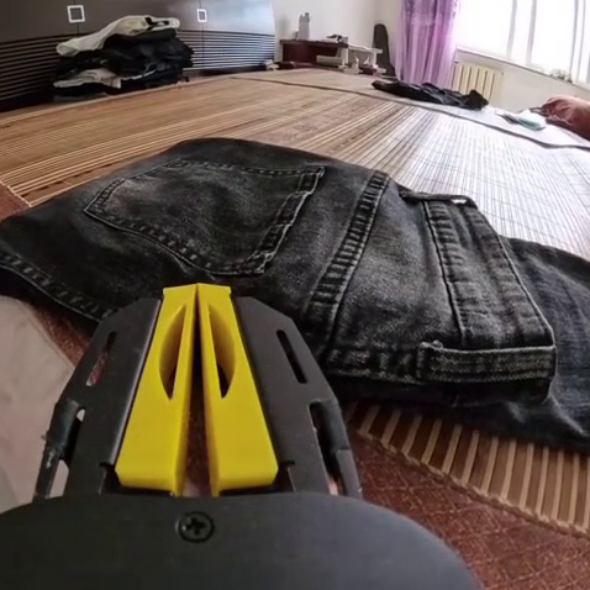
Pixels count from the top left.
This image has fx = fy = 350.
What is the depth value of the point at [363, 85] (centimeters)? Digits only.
168.1
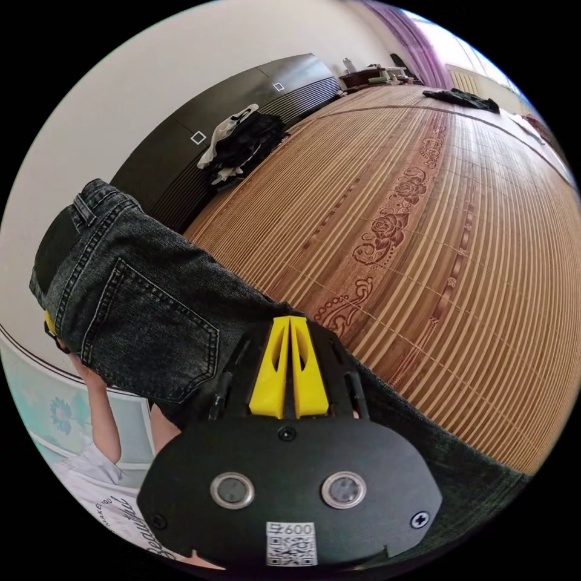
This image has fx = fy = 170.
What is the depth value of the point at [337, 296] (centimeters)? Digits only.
29.6
